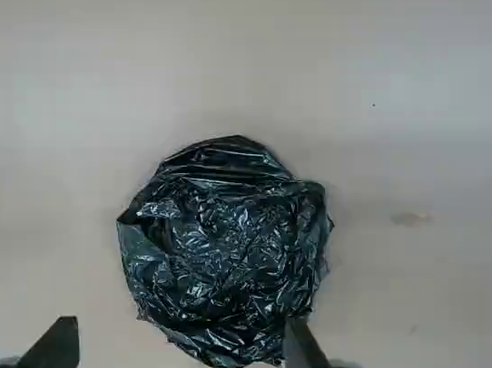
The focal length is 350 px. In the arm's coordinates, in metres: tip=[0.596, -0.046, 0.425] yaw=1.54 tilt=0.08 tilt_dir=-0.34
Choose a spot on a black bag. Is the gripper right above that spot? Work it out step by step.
Black bag: at (224, 234)
Going straight down, the gripper lands at: (207, 192)
Offset right in the image ~ 0.026 m
Offset up in the image ~ -0.070 m
Image right, in the arm's axes = (cos(yaw), sin(yaw)) = (cos(1.54), sin(1.54)) = (0.031, 1.000)
Image up, in the arm's axes = (-sin(yaw), cos(yaw)) = (-1.000, 0.031)
Move = offset right * image right + offset up * image up = 0.026 * (0.031, 1.000) + (-0.070) * (-1.000, 0.031) = (0.071, 0.024) m
Goal = tip + move = (0.596, -0.046) + (0.071, 0.024) = (0.667, -0.022) m
Length of the move = sqrt(0.071**2 + 0.024**2) = 0.075 m
Lined up (within 0.02 m)? 0.075 >= 0.02, so no
